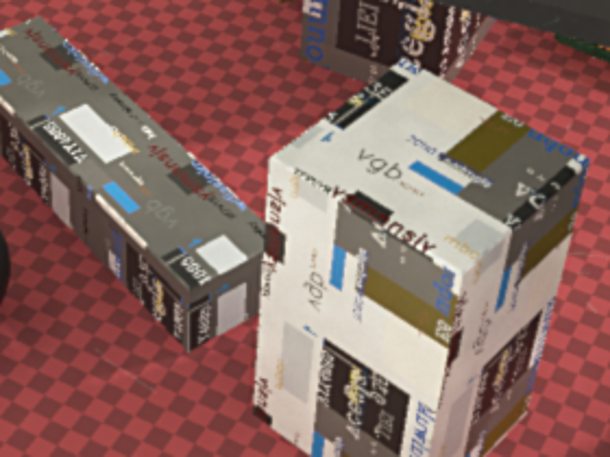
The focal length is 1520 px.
lens-to-box seen at [116, 179] distance:
59.1 cm.
nearer to lens (point [491, 9] / point [480, 85]):
Point [491, 9].
point [286, 59] depth value:
70.9 cm.
camera depth of point [210, 334]:
57.9 cm.
the box seen at [116, 179] to point [210, 334] straight line:
7.1 cm.
range to point [205, 329]:
57.6 cm.
3D dist point [286, 59] to point [491, 9]:
19.3 cm.
camera depth of point [499, 349]:
50.3 cm.
